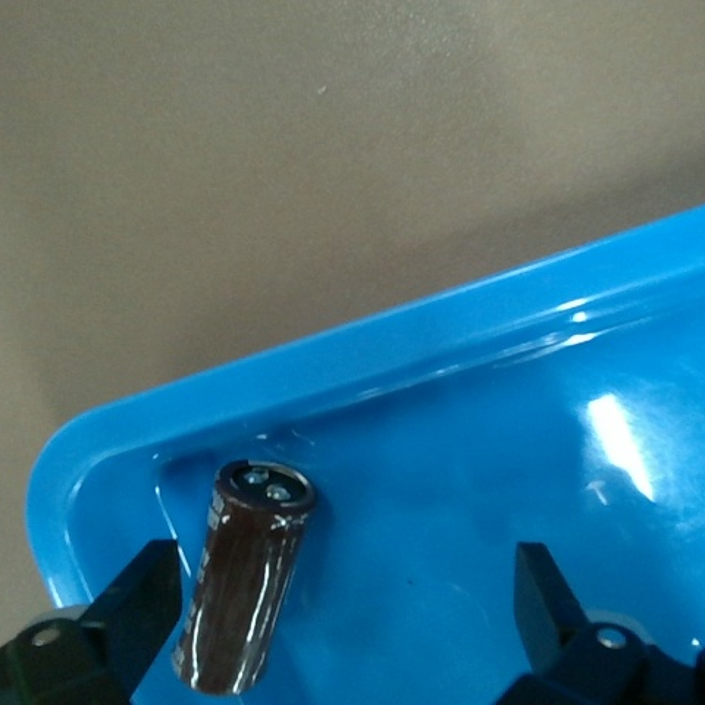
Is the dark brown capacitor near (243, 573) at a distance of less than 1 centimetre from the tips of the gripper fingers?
no
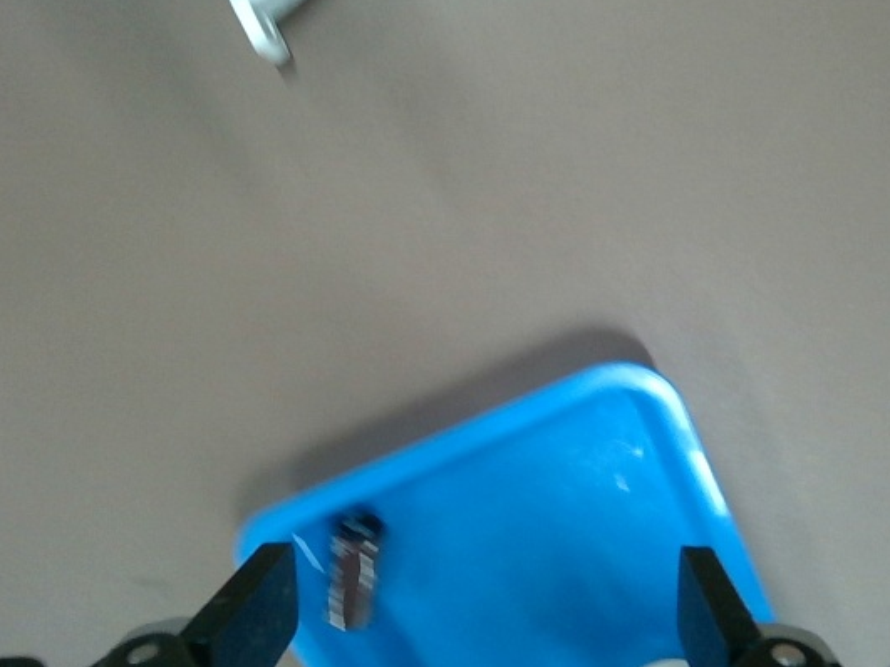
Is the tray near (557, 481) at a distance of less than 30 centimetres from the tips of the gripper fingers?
yes
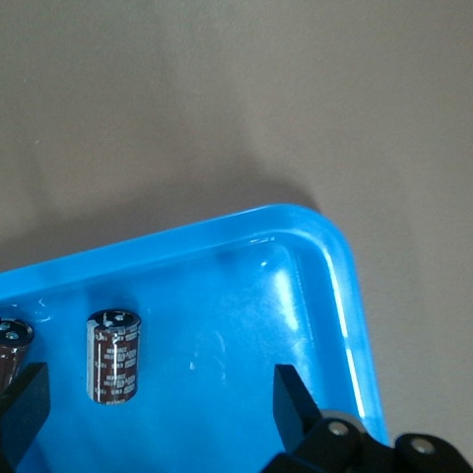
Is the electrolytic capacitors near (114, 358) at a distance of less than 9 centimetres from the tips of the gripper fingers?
yes
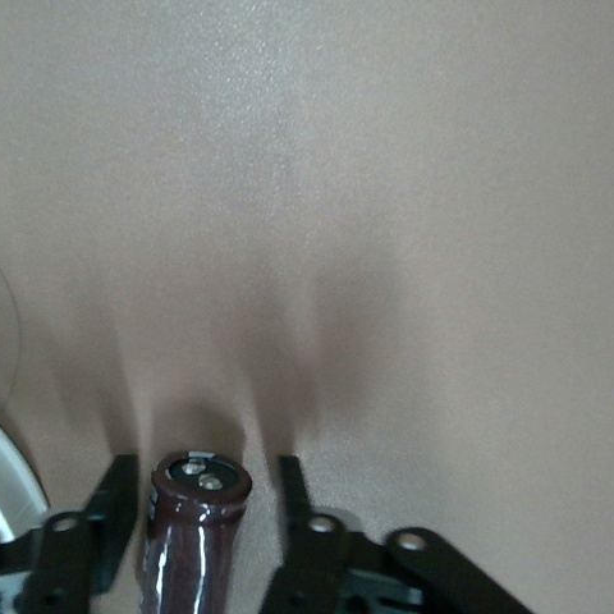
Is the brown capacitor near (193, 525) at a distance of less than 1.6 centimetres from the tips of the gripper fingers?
no
